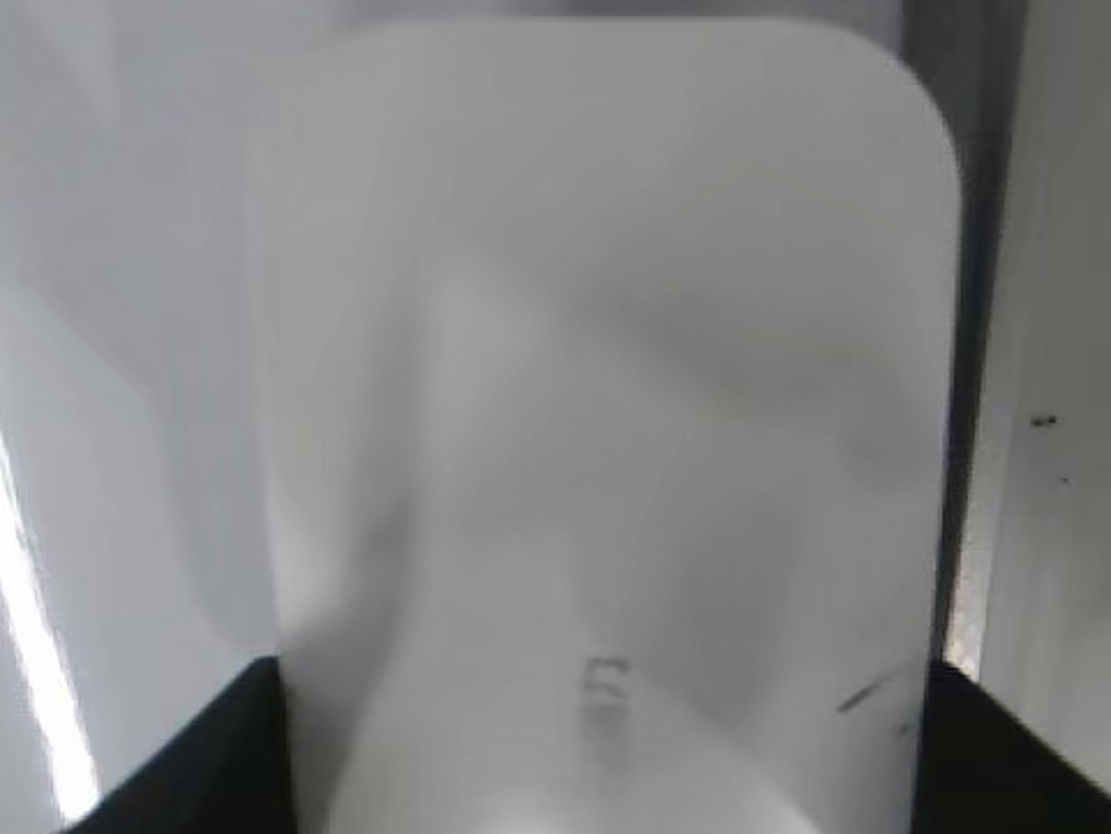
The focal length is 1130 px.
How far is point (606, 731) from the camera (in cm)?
10.4
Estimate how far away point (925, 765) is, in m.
0.11
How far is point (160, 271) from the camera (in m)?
0.14
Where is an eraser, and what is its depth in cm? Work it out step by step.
Location: (606, 324)
Opposite edges: (273, 553), (936, 553)
Size in the image = 936 - 273 = 663 px
Real size ≈ 6.0 cm
Distance = focal length · real size / size in the image = 1130 · 6.0 / 663 = 10.2 cm
